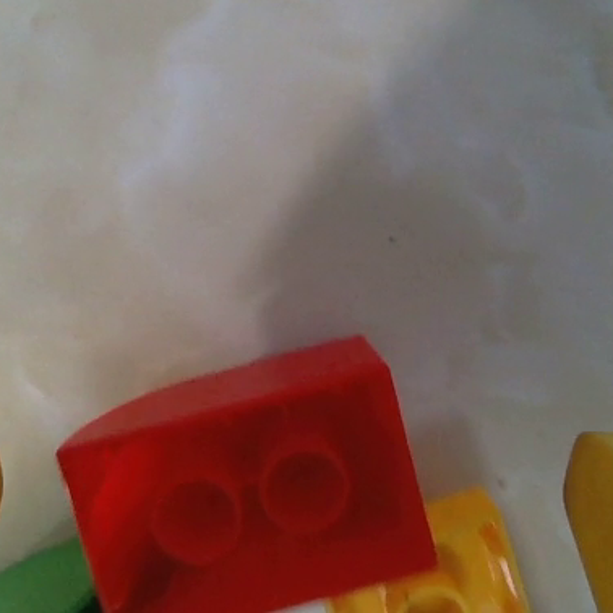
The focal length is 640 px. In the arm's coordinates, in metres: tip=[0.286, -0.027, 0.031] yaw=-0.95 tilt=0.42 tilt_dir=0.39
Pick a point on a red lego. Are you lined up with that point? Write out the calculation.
Red lego: at (253, 482)
Where the gripper would land: (281, 461)
Offset right in the picture: about -0.004 m
Offset up in the picture: about -0.001 m
Picture right, in the arm's axes = (cos(yaw), sin(yaw)) = (cos(-0.95), sin(-0.95)) = (0.582, -0.813)
Picture up, in the arm's axes = (-sin(yaw), cos(yaw)) = (0.813, 0.582)
Move = offset right * picture right + offset up * picture up = -0.004 * (0.582, -0.813) + (-0.001) * (0.813, 0.582) = (-0.003, 0.003) m
New position = tip + move = (0.286, -0.027) + (-0.003, 0.003) = (0.283, -0.024) m
Distance to move = sqrt((-0.003)^2 + 0.003^2) = 0.004 m
Lined up (within 0.02 m)? 0.004 < 0.02, so yes
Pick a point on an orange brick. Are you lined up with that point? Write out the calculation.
Orange brick: at (458, 573)
Where the gripper would land: (281, 461)
Offset right in the picture: about 0.030 m
Offset up in the picture: about -0.023 m
Picture right, in the arm's axes = (cos(yaw), sin(yaw)) = (cos(-0.95), sin(-0.95)) = (0.582, -0.813)
Picture up, in the arm's axes = (-sin(yaw), cos(yaw)) = (0.813, 0.582)
Move = offset right * picture right + offset up * picture up = 0.030 * (0.582, -0.813) + (-0.023) * (0.813, 0.582) = (-0.001, -0.038) m
New position = tip + move = (0.286, -0.027) + (-0.001, -0.038) = (0.285, -0.065) m
Distance to move = sqrt((-0.001)^2 + (-0.038)^2) = 0.038 m
Lined up (within 0.02 m)? 0.038 >= 0.02, so no
